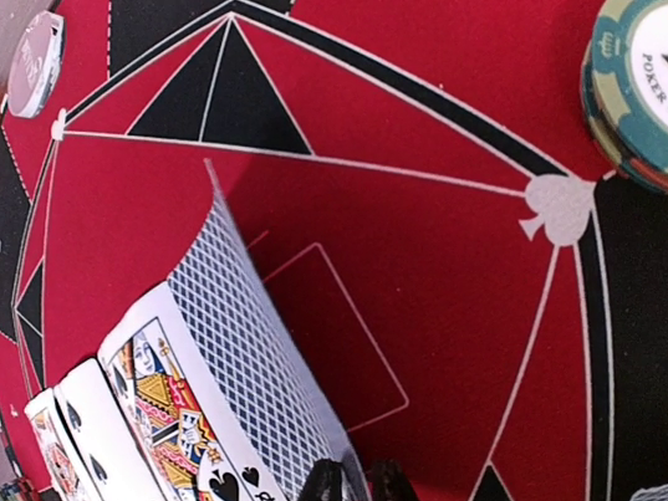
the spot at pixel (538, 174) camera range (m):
0.08
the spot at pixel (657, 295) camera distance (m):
0.07
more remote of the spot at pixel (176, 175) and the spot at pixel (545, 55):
spot at pixel (176, 175)
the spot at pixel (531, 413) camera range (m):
0.08
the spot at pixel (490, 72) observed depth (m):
0.08
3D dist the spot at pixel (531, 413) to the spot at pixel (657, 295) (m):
0.04
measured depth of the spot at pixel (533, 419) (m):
0.08
